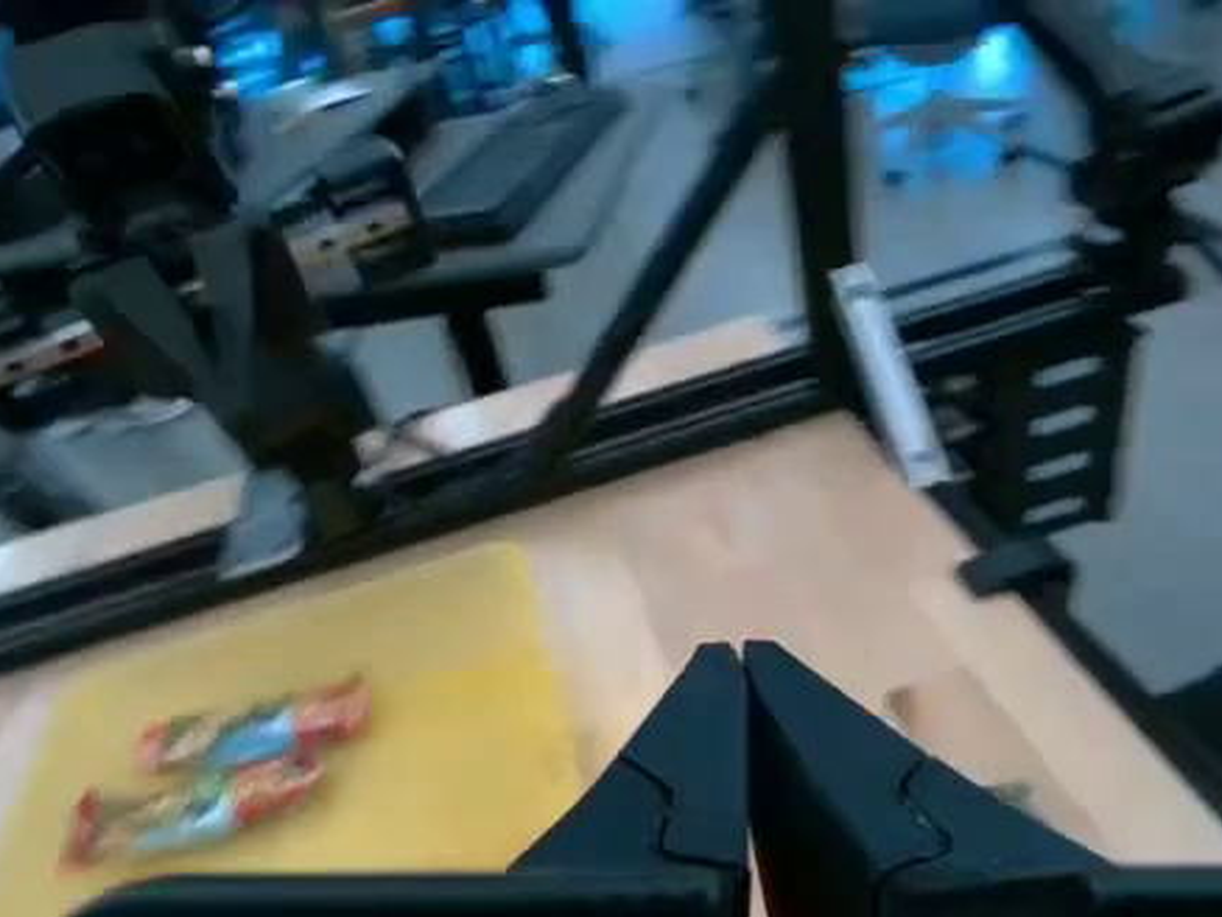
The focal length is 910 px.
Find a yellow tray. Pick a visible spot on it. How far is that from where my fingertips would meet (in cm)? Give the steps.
Where the fingertips would meet: pixel (732, 672), depth ≈ 11.0 cm
Yellow tray: pixel (451, 784), depth ≈ 44.6 cm
Ahead = object depth - fingertip depth = 44.6 - 11.0 = 33.6 cm
Right of the fingertips ≈ -10.7 cm
Down from the fingertips ≈ 11.4 cm
Distance = √(ahead² + right² + down²) = √(33.6² + (-10.7)² + 11.4²) = 37.1 cm
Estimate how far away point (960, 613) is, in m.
0.473
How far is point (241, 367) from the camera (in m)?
0.322
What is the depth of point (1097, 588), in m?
1.582
